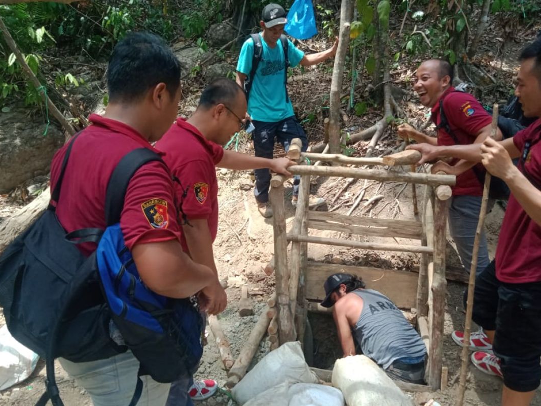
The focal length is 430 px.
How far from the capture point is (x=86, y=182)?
4.45 ft

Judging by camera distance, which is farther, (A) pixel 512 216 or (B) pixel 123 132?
(A) pixel 512 216

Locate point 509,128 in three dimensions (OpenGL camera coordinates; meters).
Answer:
(1.57, 0.49, -2.81)

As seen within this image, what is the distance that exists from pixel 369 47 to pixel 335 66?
2.27m

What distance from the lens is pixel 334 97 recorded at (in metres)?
4.80

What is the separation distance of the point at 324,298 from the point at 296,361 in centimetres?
134

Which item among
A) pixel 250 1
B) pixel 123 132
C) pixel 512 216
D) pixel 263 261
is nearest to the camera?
pixel 123 132

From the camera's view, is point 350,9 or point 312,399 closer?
point 312,399

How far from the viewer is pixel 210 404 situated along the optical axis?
265cm

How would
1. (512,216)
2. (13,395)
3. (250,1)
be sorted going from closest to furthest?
(512,216) → (13,395) → (250,1)

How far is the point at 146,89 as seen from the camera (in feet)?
4.92

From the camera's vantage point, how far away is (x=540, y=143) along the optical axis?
200 cm

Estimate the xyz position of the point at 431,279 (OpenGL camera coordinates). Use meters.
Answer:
(1.05, -0.50, -2.79)

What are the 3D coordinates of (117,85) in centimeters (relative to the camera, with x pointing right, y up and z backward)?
(-53, 41, -149)

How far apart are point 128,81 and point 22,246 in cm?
68

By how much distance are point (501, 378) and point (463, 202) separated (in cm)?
121

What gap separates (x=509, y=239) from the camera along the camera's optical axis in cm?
222

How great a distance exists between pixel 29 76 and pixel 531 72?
14.4 ft

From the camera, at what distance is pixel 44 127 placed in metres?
6.68

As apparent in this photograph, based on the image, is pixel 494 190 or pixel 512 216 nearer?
pixel 512 216

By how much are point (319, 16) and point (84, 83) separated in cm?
454

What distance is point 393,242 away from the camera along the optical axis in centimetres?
450

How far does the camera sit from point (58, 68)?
26.3 feet
